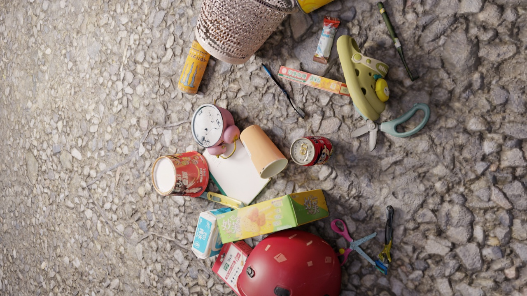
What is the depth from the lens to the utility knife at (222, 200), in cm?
104.9
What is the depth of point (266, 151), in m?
0.897
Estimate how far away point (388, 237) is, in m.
0.782
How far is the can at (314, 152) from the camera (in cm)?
84.5
